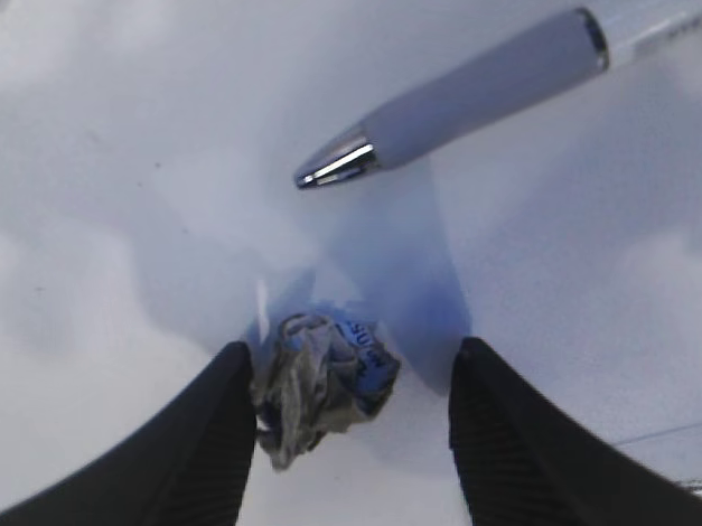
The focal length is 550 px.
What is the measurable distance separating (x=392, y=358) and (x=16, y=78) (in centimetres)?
9.1

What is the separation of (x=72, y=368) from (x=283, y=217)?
64 millimetres

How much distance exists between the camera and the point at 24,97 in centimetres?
10.3

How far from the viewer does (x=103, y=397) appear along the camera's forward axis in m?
0.133

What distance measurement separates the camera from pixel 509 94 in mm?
89

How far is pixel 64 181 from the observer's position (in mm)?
110

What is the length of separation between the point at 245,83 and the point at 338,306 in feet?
0.161

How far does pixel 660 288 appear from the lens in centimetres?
11.3

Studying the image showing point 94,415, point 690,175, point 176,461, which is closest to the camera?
point 176,461

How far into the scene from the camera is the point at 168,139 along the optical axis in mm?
105

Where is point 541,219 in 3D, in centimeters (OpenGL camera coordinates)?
(3.7, 0.9, -10.8)

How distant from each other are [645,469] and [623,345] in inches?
2.02

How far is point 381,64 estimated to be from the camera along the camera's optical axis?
97 millimetres

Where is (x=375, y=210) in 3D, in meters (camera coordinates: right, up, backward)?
(0.005, 0.010, -0.109)

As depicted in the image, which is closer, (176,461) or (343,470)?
(176,461)

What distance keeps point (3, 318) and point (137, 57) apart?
6.8cm

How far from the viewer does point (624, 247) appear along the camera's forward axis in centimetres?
11.0

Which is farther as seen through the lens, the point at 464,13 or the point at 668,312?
the point at 668,312

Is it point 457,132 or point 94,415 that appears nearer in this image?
point 457,132

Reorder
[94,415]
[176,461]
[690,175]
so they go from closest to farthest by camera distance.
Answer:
[176,461]
[690,175]
[94,415]

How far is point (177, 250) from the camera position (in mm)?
115

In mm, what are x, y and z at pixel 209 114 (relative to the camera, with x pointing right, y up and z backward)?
(-26, 28, -102)
